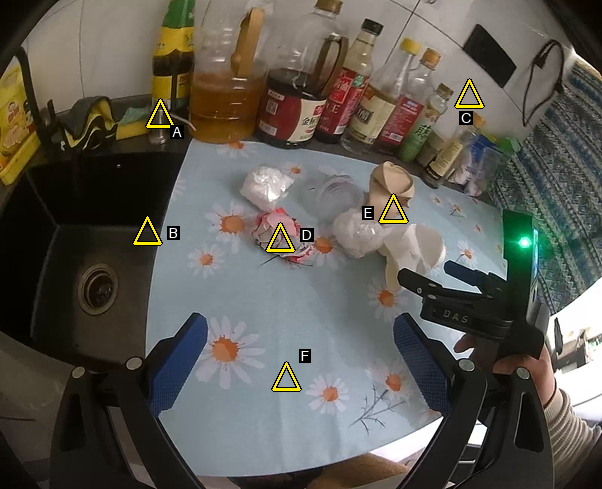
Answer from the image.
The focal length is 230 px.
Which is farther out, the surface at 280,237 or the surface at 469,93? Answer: the surface at 469,93
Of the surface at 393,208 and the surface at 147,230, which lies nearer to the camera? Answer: the surface at 393,208
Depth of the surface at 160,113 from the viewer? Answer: 24.5 centimetres
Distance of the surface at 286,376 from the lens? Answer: 18.4 centimetres
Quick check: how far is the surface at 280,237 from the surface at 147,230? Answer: 35.2 centimetres
